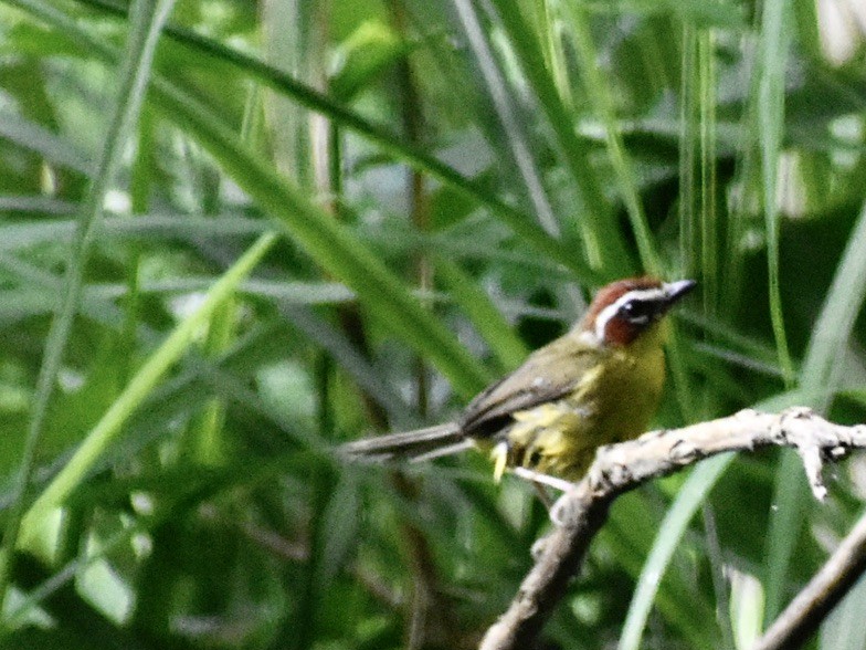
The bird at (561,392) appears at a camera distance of 31.4 inches.
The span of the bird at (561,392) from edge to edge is 1.6 inches.
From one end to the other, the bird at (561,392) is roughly 5.0 inches.
